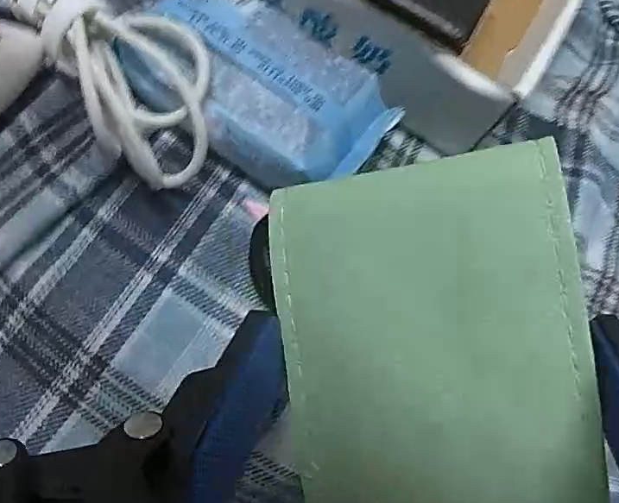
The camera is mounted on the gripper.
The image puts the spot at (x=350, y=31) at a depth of 14.8 centimetres.
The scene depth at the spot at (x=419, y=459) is 10.2 centimetres.
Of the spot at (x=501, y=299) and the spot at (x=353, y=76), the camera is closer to the spot at (x=501, y=299).
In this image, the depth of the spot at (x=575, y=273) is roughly 9.6 centimetres.
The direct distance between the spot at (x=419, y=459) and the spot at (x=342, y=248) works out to 4.7 centimetres.
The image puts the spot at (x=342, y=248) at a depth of 11.4 centimetres.
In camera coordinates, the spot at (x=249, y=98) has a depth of 14.0 centimetres.
